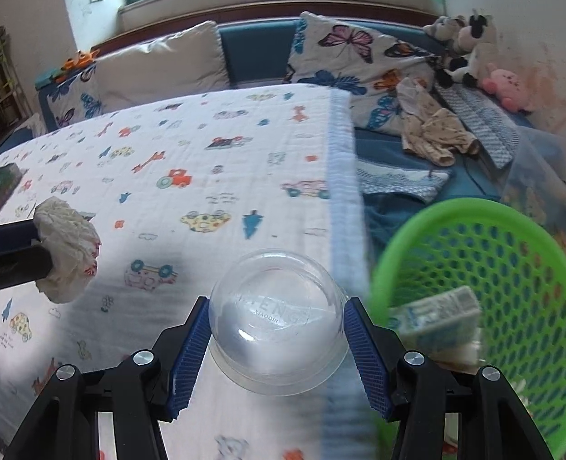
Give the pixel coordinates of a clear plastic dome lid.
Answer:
(276,328)

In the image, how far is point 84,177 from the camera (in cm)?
33.8

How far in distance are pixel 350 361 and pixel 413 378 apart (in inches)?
4.26

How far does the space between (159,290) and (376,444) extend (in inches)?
7.80

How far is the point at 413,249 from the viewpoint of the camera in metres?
0.206

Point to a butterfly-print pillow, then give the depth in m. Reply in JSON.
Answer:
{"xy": [348, 52], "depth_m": 0.890}

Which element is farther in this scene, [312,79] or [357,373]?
[312,79]

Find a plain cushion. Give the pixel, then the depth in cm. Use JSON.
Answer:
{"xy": [167, 61], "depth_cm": 91.9}

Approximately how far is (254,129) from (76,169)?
301 millimetres

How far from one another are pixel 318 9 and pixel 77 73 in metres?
1.298

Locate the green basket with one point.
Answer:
[548, 256]

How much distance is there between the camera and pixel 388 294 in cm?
17.4

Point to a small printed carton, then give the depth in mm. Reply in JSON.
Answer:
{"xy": [439, 320], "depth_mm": 242}

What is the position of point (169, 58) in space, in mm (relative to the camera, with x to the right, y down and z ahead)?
(-456, -697, 916)

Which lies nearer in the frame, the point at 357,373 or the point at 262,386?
the point at 262,386

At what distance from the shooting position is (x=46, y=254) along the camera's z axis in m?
0.109

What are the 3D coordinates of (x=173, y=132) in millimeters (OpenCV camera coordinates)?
(-167, -150, 388)

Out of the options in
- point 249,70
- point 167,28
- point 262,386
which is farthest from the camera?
point 167,28

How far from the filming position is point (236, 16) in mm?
1125

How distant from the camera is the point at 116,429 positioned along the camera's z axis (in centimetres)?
4.3

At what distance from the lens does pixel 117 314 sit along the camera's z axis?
0.197 meters

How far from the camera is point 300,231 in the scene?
0.794 feet
